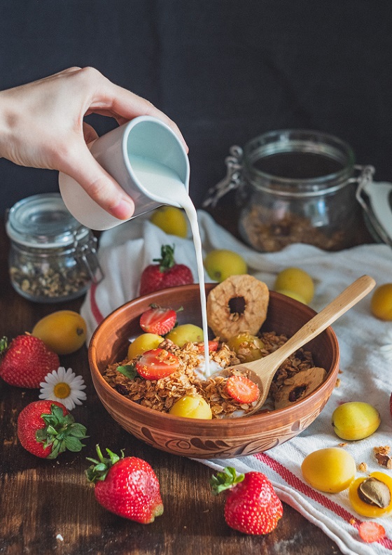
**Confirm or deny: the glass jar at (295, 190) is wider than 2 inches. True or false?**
true

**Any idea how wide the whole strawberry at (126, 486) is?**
1.5 inches

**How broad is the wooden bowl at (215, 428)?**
6.1 inches

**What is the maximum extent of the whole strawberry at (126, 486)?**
2.3 inches

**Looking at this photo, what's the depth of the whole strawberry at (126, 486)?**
25.2 inches

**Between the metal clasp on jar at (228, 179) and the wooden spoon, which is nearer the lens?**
the wooden spoon

